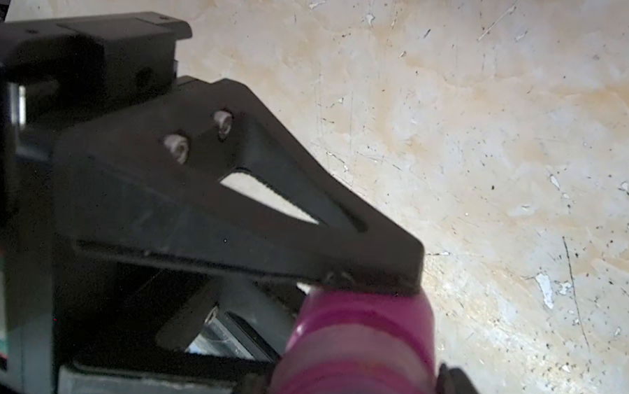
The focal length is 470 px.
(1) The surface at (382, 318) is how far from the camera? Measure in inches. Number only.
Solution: 4
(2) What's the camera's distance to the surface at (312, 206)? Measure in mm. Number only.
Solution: 132
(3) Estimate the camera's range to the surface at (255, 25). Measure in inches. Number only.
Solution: 15
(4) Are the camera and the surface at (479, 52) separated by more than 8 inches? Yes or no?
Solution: yes
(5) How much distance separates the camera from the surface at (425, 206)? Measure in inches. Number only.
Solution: 13
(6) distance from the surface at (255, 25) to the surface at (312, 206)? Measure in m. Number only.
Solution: 0.29
